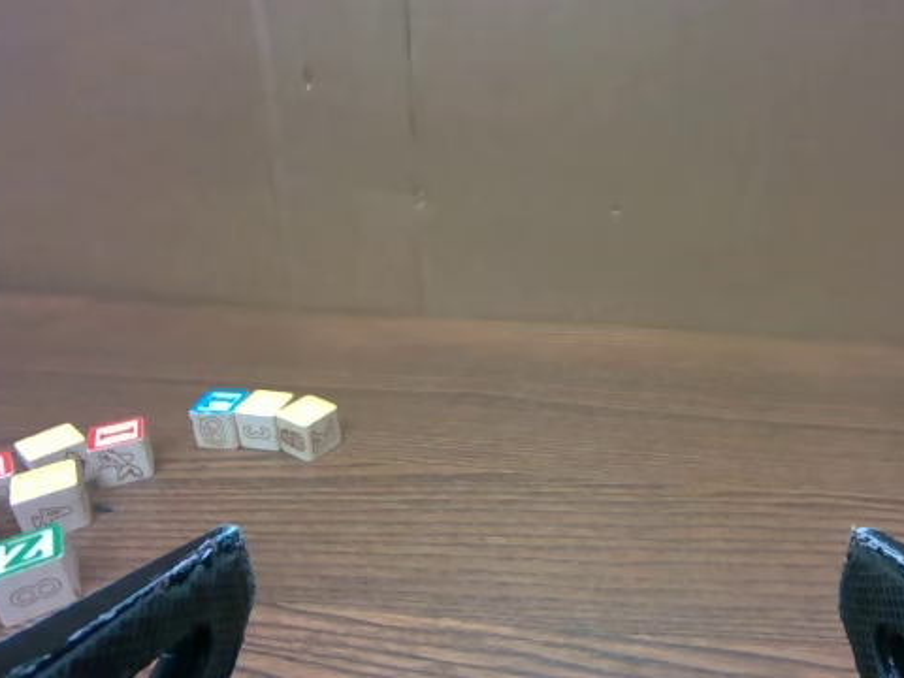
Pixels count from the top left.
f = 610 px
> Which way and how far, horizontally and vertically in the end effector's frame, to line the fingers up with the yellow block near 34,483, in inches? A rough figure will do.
Move the gripper 11 in to the left and 6 in down.
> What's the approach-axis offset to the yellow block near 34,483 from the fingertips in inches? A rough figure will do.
That'd be 8 in.
